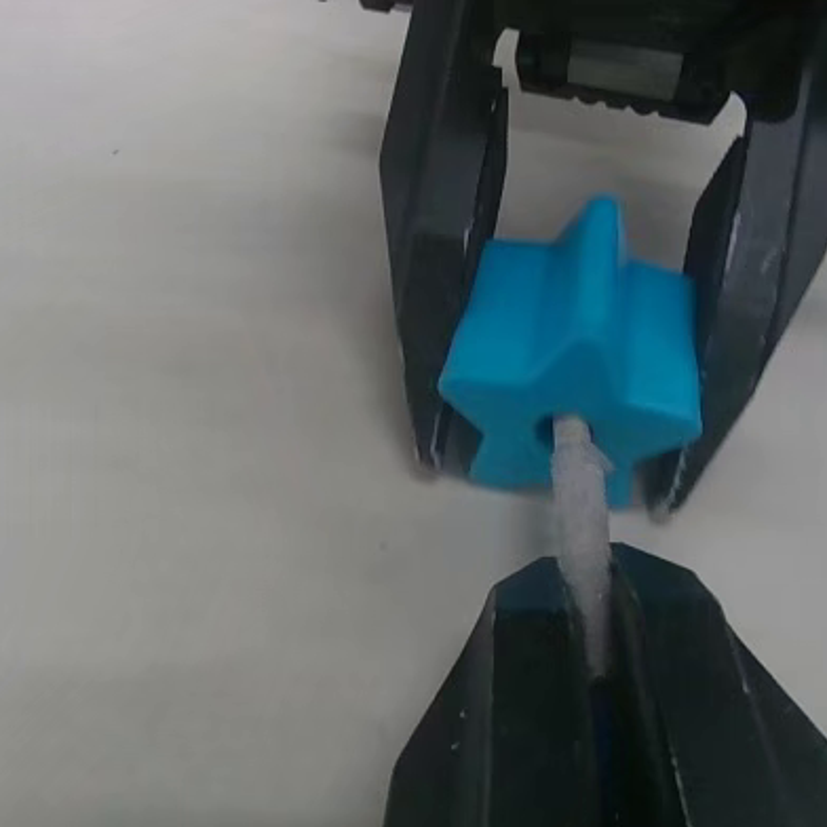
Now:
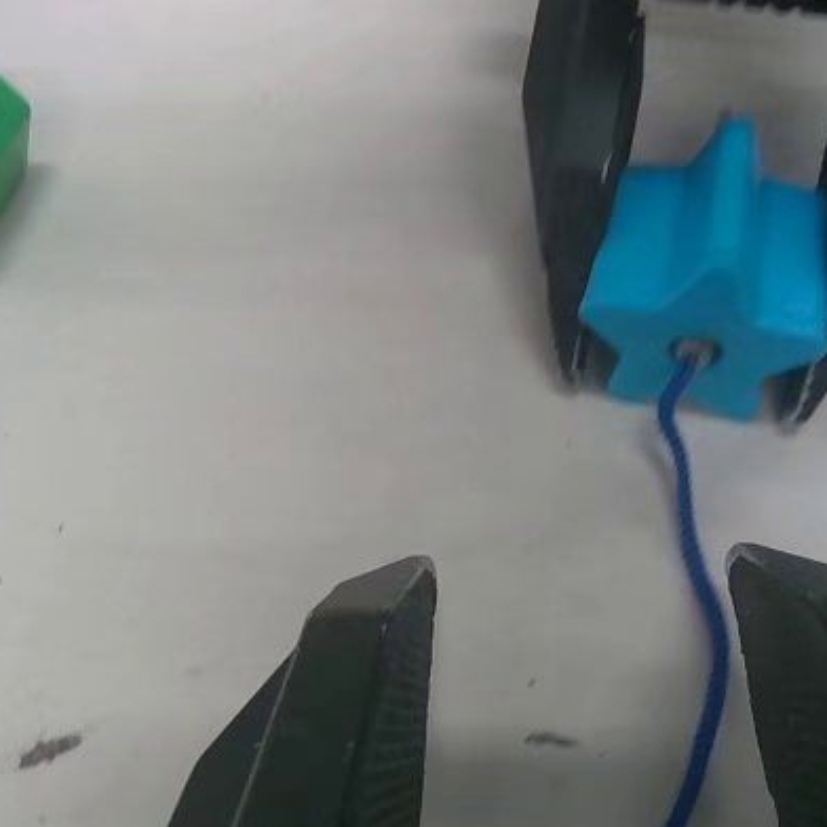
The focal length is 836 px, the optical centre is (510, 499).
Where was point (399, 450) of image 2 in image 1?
[228, 536]
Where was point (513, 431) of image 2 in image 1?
[360, 517]
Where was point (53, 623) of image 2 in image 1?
out of view
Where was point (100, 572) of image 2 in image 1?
out of view
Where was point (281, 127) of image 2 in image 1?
[125, 191]
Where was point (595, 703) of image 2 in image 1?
out of view
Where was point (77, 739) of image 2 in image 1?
out of view
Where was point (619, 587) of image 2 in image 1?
hidden
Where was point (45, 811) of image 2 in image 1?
out of view
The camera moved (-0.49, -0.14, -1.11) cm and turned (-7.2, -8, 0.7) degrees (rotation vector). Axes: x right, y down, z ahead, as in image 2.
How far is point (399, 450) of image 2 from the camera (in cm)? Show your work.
Match in image 1: (228, 536)
Lens distortion: small
Without the rotation = (228, 536) rotated by (7.2, 8, -0.7) degrees = (352, 434)
Parallax in x = 352 − 399 = -47 px
Pixels from centre = 352 − 510 = -158 px
Depth = (focal length × move right − pixels from centre × move ahead) / parallax = (836 × (-0.49) − (-158) × (-1.11)) / (-47) = (-409.64 − 175.38) / (-47) = -585.02 / (-47) = 12.4 cm
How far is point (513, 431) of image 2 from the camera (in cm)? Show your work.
Match in image 1: (360, 517)
Lens distortion: small
Without the rotation = (360, 517) rotated by (7.2, 8, -0.7) degrees = (478, 413)
Parallax in x = 478 − 513 = -35 px
Pixels from centre = 478 − 510 = -32 px
Depth = (focal length × move right − pixels from centre × move ahead) / parallax = (836 × (-0.49) − (-32) × (-1.11)) / (-35) = (-409.64 − 35.52) / (-35) = -445.16 / (-35) = 12.7 cm
